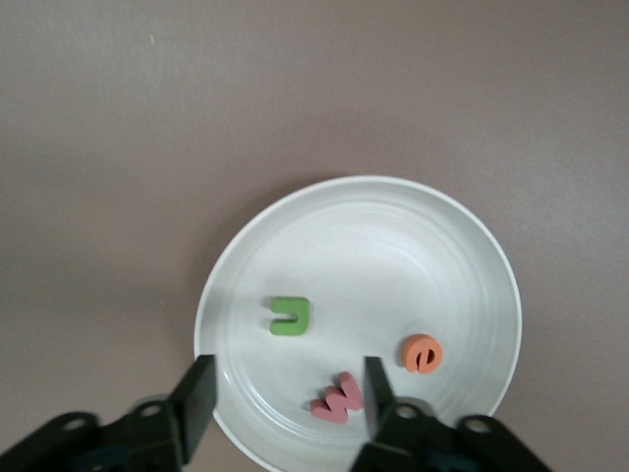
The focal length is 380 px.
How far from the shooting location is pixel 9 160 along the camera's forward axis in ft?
0.70

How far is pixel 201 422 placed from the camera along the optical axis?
0.14 meters

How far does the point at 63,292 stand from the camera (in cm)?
22.9

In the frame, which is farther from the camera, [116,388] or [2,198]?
[116,388]

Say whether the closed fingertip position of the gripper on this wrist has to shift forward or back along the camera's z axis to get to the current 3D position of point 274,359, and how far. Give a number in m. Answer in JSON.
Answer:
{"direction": "forward", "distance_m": 0.081}

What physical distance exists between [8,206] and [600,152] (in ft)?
1.21

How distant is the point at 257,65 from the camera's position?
0.22m

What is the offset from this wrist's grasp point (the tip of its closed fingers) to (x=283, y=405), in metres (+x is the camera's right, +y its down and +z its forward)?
(-0.011, 0.051, 0.086)

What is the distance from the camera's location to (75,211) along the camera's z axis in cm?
22.2

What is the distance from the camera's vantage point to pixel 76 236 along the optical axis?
0.23 meters

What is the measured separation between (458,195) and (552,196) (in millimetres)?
66

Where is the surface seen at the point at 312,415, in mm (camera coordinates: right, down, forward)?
(-3, 119, 254)

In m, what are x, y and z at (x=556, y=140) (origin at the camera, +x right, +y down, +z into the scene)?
(0.155, -0.063, 0.244)

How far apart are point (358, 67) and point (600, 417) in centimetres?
30.5

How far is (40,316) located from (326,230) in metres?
0.18

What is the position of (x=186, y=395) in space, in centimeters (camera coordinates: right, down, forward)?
(-4.3, 5.2, 12.4)

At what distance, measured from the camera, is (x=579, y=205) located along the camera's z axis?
9.96 inches

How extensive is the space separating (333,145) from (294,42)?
6.3cm

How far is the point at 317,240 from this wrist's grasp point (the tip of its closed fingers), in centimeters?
9.1

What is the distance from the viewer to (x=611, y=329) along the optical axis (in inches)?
10.64

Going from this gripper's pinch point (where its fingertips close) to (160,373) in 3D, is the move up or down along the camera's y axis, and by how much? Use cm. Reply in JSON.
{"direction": "down", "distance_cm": 2.7}

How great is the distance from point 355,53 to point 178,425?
0.21 metres

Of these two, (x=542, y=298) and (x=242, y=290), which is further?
(x=542, y=298)

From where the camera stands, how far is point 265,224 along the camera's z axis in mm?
216
